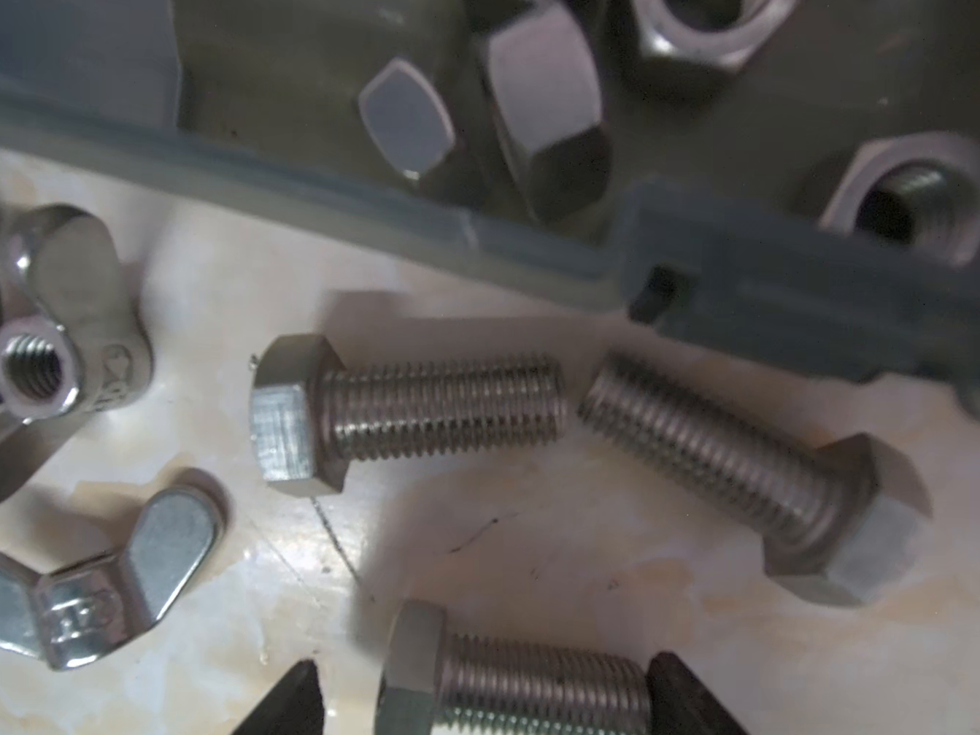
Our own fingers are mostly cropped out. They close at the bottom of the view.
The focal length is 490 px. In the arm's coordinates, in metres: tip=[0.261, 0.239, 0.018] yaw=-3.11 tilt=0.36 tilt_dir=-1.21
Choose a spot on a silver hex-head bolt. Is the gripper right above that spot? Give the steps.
Silver hex-head bolt: at (508, 697)
Where the gripper would land: (492, 694)
Offset right in the picture ≈ 0.004 m
Offset up in the picture ≈ 0.003 m
Picture right, in the arm's axes = (cos(yaw), sin(yaw)) = (cos(-3.11), sin(-3.11)) = (-1.000, -0.032)
Picture up, in the arm's axes = (-sin(yaw), cos(yaw)) = (0.032, -1.000)
Move = offset right × picture right + offset up × picture up = 0.004 × (-1.000, -0.032) + 0.003 × (0.032, -1.000) = (-0.004, -0.003) m
Goal = tip + move = (0.261, 0.239) + (-0.004, -0.003) = (0.257, 0.236) m
Distance to move = √((-0.004)² + (-0.003)²) = 0.005 m
Lined up (within 0.02 m)? 0.005 < 0.02, so yes
